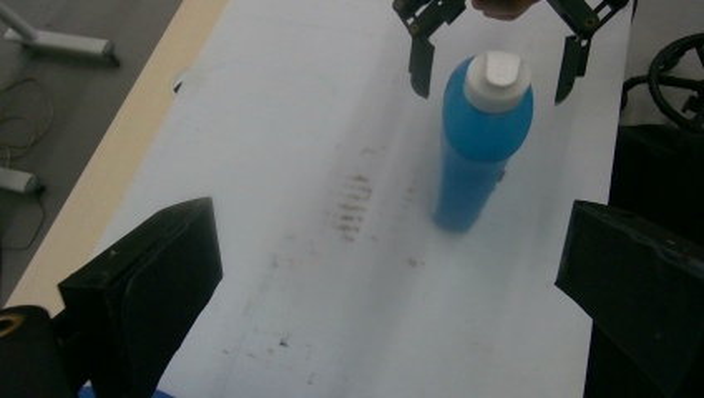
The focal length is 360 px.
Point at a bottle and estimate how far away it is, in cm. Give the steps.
Position in the image: (487, 103)
Endpoints: (443, 138), (519, 145)
Size in the image = sqrt((519 - 443)^2 + (145 - 138)^2) = 76 px
Real size ≈ 4.3 cm
Distance = focal length * real size / size in the image = 360 * 4.3 / 76 = 20.4 cm
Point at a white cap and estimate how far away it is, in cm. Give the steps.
Position in the image: (497, 78)
Endpoints: (465, 82), (530, 82)
Size in the image = 530 - 465 = 65 px
Real size ≈ 3.2 cm
Distance = focal length * real size / size in the image = 360 * 3.2 / 65 = 17.7 cm
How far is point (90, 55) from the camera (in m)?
1.413
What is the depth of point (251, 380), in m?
0.332
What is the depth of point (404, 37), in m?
0.441
